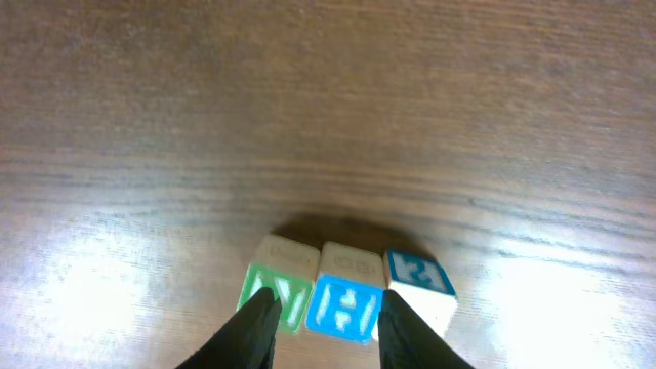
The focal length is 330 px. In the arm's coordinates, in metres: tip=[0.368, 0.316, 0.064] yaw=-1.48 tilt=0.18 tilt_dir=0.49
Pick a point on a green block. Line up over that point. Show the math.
Green block: pixel (292, 287)
Spot straight below the gripper: (336, 215)
Gap right in the image ≈ -0.017 m
Gap up in the image ≈ -0.023 m
Image right, in the arm's axes = (cos(yaw), sin(yaw)) = (cos(-1.48), sin(-1.48)) = (0.091, -0.996)
Image up, in the arm's axes = (-sin(yaw), cos(yaw)) = (0.996, 0.091)
Move = gap right × image right + gap up × image up = -0.017 × (0.091, -0.996) + (-0.023) × (0.996, 0.091) = (-0.024, 0.015) m
New position = tip + move = (0.368, 0.316) + (-0.024, 0.015) = (0.344, 0.331) m
Distance to move = √((-0.024)² + 0.015²) = 0.028 m
Lined up before moving (within 0.02 m)? 0.028 ≥ 0.02, so no
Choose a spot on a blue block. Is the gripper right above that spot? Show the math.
Blue block: pixel (346, 301)
Spot straight below the gripper: (336, 215)
Gap right in the image ≈ 0.007 m
Gap up in the image ≈ -0.028 m
Image right, in the arm's axes = (cos(yaw), sin(yaw)) = (cos(-1.48), sin(-1.48)) = (0.091, -0.996)
Image up, in the arm's axes = (-sin(yaw), cos(yaw)) = (0.996, 0.091)
Move = gap right × image right + gap up × image up = 0.007 × (0.091, -0.996) + (-0.028) × (0.996, 0.091) = (-0.027, -0.010) m
New position = tip + move = (0.368, 0.316) + (-0.027, -0.010) = (0.341, 0.306) m
Distance to move = √((-0.027)² + (-0.010)²) = 0.029 m
Lined up (within 0.02 m)? 0.029 ≥ 0.02, so no
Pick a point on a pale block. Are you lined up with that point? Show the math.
Pale block: pixel (415, 276)
Spot straight below the gripper: (336, 215)
Gap right in the image ≈ 0.037 m
Gap up in the image ≈ -0.021 m
Image right, in the arm's axes = (cos(yaw), sin(yaw)) = (cos(-1.48), sin(-1.48)) = (0.091, -0.996)
Image up, in the arm's axes = (-sin(yaw), cos(yaw)) = (0.996, 0.091)
Move = gap right × image right + gap up × image up = 0.037 × (0.091, -0.996) + (-0.021) × (0.996, 0.091) = (-0.018, -0.039) m
New position = tip + move = (0.368, 0.316) + (-0.018, -0.039) = (0.350, 0.277) m
Distance to move = √((-0.018)² + (-0.039)²) = 0.043 m
Lined up (within 0.02 m)? 0.043 ≥ 0.02, so no
